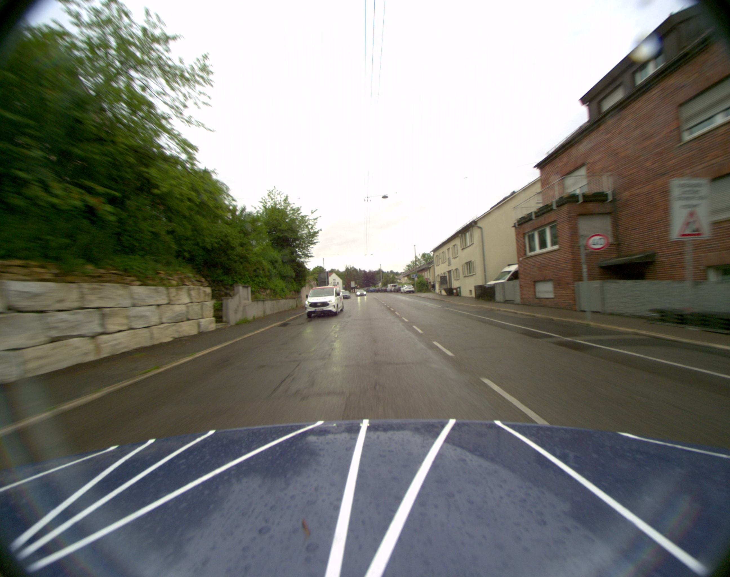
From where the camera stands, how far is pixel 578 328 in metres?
8.90

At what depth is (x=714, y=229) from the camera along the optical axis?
7988 millimetres

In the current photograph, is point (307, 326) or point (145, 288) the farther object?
point (307, 326)

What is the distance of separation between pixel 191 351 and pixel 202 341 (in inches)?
68.8

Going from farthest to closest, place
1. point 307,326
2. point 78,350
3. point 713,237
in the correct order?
point 307,326 → point 713,237 → point 78,350

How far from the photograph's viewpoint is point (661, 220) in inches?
371

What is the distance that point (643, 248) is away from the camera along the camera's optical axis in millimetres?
10038

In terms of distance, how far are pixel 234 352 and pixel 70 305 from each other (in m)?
3.88

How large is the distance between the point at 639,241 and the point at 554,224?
3.01 meters

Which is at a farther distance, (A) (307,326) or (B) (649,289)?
(A) (307,326)

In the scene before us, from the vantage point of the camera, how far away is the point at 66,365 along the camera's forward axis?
5.90 metres

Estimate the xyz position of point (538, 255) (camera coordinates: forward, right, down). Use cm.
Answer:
(1318, 882, -186)

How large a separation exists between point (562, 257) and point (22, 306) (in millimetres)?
17383

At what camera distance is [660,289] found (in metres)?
7.84

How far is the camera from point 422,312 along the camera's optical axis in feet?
50.6

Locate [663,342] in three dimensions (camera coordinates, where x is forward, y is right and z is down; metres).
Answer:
(6.37, 7.38, 1.27)

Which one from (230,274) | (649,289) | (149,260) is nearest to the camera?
(649,289)

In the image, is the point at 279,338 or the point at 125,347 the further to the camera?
the point at 279,338

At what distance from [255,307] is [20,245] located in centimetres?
1001

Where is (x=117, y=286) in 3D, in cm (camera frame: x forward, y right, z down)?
(779, -758, -13)

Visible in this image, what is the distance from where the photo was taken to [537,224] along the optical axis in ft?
43.3

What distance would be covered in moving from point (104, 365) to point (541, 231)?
19.2 m

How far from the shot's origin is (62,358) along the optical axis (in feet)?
19.1
